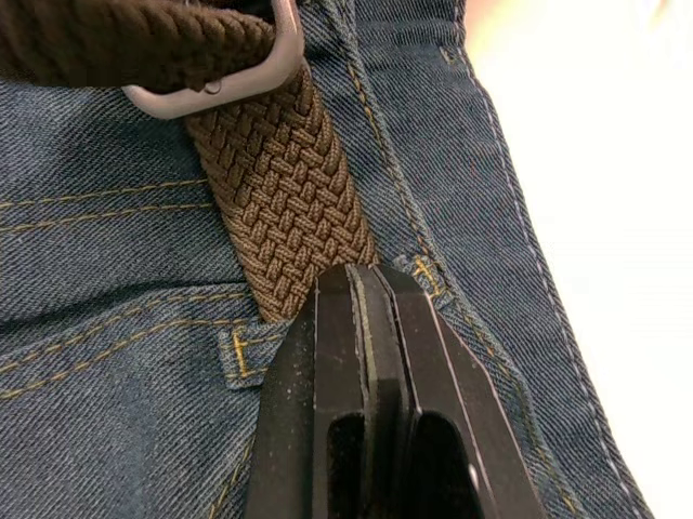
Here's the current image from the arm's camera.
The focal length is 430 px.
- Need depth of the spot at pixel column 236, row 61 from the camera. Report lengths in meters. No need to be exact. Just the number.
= 0.08
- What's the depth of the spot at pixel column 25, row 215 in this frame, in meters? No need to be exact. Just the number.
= 0.09
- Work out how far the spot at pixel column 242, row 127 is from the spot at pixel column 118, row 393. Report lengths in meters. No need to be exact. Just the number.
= 0.06
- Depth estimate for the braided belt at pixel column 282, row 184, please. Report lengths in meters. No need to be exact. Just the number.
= 0.09
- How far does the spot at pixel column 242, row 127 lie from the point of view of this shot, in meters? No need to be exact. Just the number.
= 0.09
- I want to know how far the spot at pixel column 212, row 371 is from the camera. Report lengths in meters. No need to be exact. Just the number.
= 0.09
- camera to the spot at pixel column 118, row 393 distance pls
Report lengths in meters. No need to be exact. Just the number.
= 0.08
